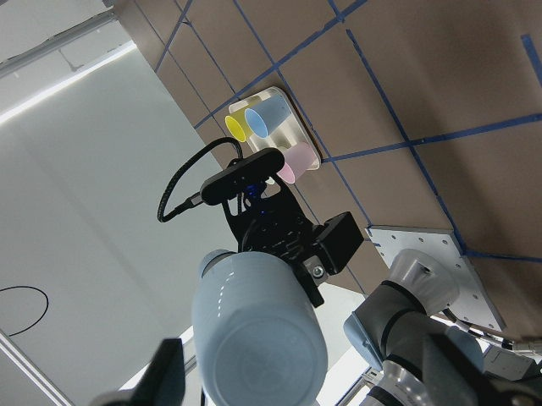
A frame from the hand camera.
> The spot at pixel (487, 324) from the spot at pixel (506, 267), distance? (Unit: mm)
About 196 mm apart.
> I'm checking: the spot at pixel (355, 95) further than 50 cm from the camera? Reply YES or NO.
YES.
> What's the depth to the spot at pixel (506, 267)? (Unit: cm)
Roughly 69.4 cm from the viewpoint.
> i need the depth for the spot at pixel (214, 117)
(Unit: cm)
Depth: 127.6 cm.
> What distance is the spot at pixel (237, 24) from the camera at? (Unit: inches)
Roughly 33.6 in from the viewpoint.
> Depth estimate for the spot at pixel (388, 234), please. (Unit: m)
Looks like 0.898 m.
